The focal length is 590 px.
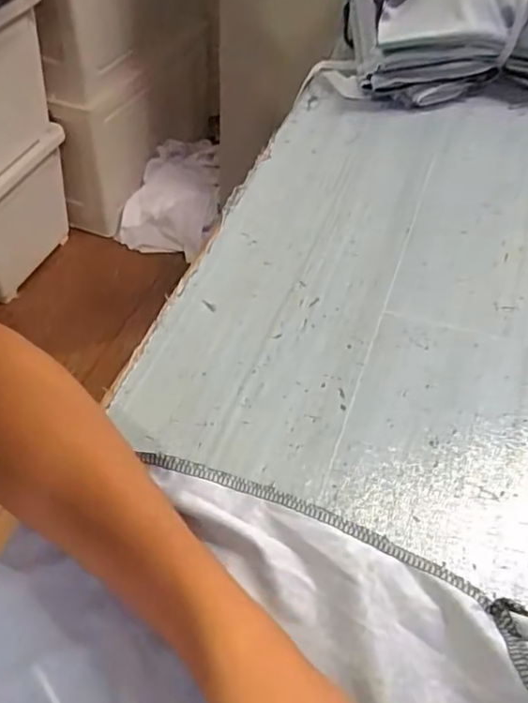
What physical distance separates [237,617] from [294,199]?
38.4 cm

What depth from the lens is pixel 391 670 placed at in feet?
0.809

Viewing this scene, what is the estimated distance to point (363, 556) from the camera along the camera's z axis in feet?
0.911

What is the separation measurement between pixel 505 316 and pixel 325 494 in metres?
0.198

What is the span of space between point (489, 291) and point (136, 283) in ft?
4.125

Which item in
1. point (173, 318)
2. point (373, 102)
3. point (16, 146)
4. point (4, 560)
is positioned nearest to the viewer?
point (4, 560)

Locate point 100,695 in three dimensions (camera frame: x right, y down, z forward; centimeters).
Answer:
(-7.1, 14.9, 23.1)

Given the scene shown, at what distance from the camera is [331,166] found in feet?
1.822

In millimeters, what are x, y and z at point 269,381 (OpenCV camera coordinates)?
(1, 22, 369)

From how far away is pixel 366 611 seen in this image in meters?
0.258

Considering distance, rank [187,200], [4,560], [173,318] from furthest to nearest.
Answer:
1. [187,200]
2. [173,318]
3. [4,560]

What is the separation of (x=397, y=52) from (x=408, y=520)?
0.484 m

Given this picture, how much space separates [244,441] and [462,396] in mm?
138

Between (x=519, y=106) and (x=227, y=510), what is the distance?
574mm

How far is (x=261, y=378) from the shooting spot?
1.216ft

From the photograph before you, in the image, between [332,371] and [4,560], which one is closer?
[4,560]

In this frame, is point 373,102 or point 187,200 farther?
point 187,200

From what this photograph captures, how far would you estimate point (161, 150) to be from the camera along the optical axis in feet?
5.670

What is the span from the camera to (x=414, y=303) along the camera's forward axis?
430 mm

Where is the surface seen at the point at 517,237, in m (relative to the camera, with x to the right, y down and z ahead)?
(0.193, -0.084, 0.496)

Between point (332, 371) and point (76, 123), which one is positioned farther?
point (76, 123)

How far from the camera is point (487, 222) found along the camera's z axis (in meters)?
0.504

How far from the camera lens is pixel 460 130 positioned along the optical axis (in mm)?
613
